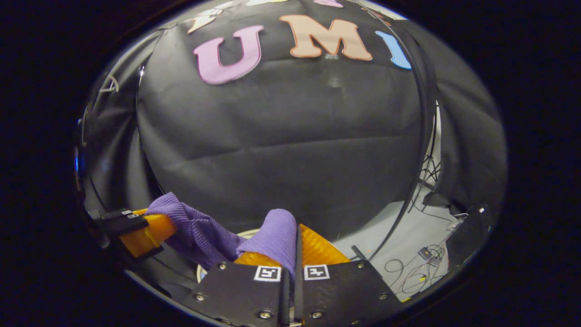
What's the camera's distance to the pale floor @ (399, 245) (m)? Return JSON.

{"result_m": 0.572}

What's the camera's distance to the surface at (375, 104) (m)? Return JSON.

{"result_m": 0.446}

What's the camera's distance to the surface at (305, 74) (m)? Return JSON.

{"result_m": 0.408}

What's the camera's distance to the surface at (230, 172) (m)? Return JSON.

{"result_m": 0.526}

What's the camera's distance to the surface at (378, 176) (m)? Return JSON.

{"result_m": 0.572}

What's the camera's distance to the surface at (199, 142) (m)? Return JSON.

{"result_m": 0.471}

